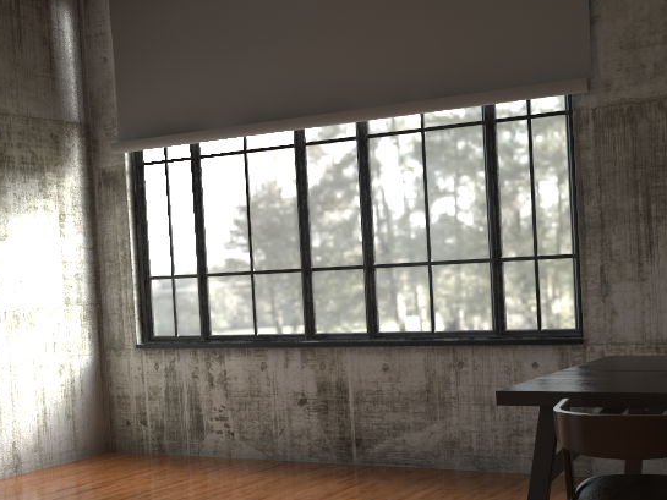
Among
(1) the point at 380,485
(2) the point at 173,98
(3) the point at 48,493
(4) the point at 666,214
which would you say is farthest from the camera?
(2) the point at 173,98

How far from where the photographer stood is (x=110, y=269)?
10.1 metres

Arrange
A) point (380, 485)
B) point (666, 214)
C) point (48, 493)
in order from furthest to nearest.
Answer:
point (48, 493) > point (380, 485) > point (666, 214)

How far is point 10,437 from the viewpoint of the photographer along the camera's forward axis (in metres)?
9.22

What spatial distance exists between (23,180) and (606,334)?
5.12m

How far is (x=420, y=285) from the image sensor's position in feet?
27.8

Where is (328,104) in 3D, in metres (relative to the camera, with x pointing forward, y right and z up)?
(8.73, -0.04, 1.16)

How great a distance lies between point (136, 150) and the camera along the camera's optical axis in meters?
9.75

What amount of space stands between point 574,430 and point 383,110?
14.9 feet

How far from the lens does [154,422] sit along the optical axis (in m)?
9.86

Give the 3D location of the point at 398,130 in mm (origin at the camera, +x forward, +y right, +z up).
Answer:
(8558, 512, 940)

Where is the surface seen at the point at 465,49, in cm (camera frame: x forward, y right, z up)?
(808, 98, 149)

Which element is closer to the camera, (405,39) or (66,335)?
(405,39)

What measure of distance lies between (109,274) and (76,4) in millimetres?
2484

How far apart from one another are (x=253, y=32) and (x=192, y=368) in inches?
116

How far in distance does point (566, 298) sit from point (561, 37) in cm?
187

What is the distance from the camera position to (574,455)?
4834mm

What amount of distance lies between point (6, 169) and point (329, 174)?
276 centimetres

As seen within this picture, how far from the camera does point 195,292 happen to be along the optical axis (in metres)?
9.71

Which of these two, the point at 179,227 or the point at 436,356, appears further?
the point at 179,227

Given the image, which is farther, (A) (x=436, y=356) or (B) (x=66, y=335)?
(B) (x=66, y=335)

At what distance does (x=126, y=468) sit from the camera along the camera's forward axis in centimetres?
919

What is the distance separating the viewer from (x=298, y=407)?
9.01 metres
